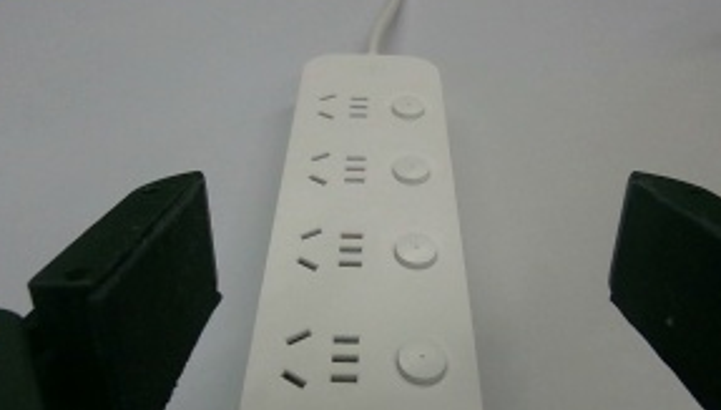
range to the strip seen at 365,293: 18 centimeters.
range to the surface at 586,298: 21 centimeters.
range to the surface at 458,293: 18 centimeters.
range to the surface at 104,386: 7 centimeters.
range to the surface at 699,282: 8 centimeters.
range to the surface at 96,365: 7 centimeters.
